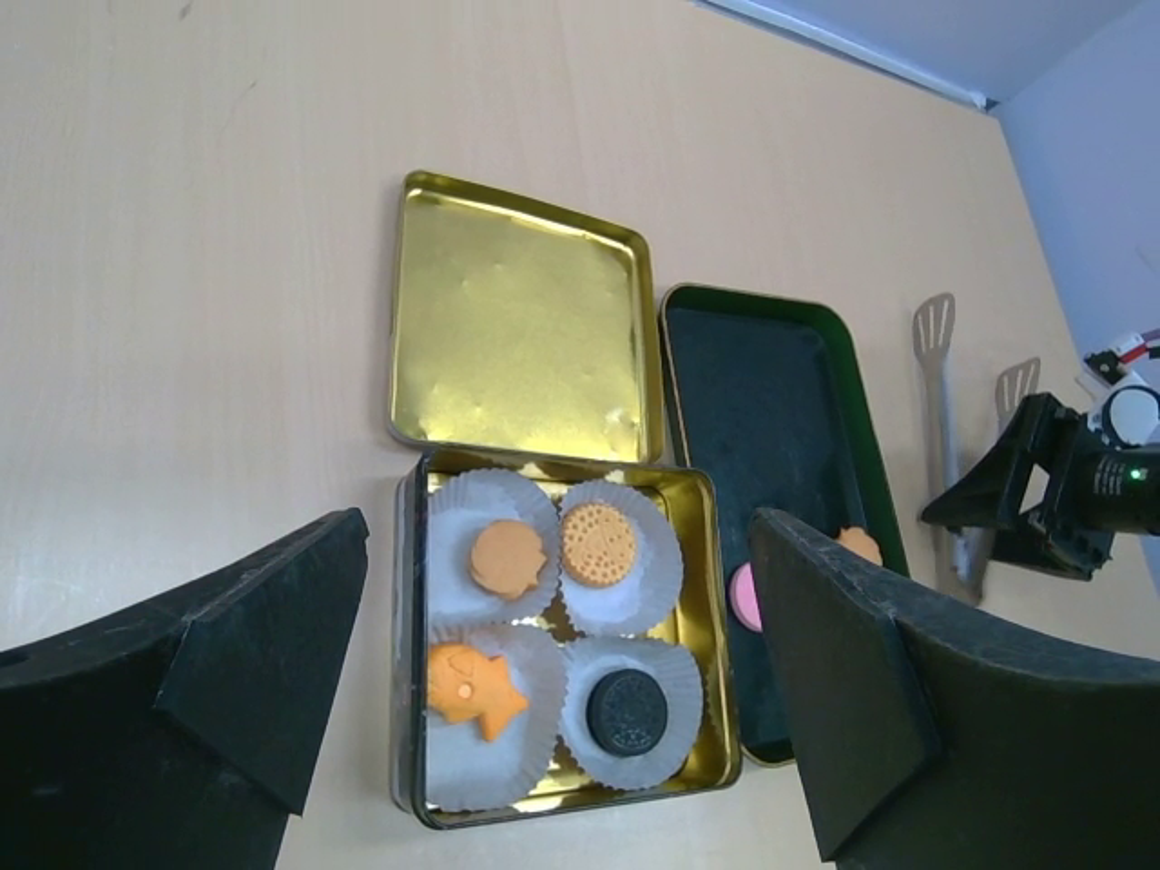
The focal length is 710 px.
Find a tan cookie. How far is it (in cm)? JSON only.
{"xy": [599, 533], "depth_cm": 40.8}
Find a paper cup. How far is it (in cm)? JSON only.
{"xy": [473, 774], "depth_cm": 34.1}
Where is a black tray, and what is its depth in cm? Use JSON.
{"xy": [763, 381], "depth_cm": 52.6}
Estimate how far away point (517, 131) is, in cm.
49.1
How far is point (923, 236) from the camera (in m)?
0.687
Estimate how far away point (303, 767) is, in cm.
11.6
